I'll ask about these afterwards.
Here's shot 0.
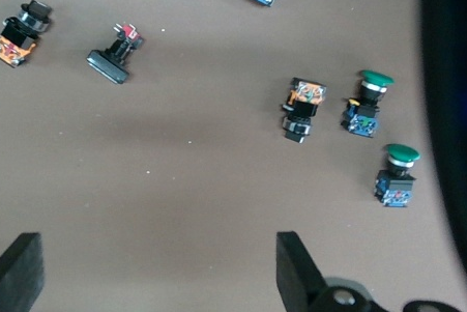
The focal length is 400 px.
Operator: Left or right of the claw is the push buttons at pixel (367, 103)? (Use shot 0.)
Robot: right
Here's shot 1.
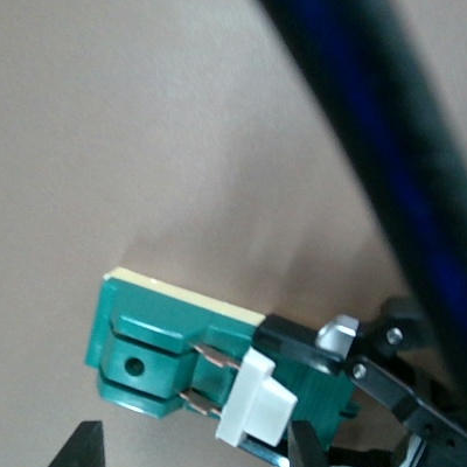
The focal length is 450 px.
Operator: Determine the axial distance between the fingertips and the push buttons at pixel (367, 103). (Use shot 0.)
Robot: 33.0 centimeters
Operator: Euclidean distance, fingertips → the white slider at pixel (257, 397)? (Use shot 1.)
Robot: 3.0 centimeters
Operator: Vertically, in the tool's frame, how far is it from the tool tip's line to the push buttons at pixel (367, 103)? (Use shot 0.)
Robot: up by 1.6 centimeters
